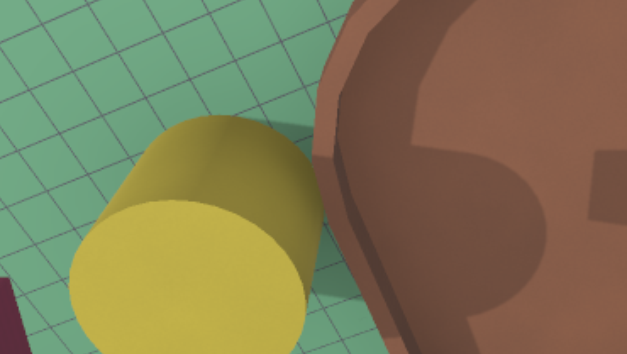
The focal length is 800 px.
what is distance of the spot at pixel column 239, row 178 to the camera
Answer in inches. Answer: approximately 7.3 inches
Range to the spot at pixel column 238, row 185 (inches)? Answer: approximately 7.2 inches
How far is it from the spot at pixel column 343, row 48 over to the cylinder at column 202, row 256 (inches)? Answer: approximately 2.2 inches
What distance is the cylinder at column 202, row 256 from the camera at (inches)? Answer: approximately 7.0 inches
